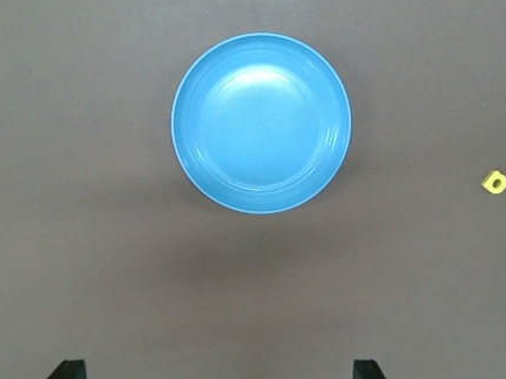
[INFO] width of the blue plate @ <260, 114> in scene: 19.7 centimeters
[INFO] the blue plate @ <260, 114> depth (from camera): 51.2 centimeters
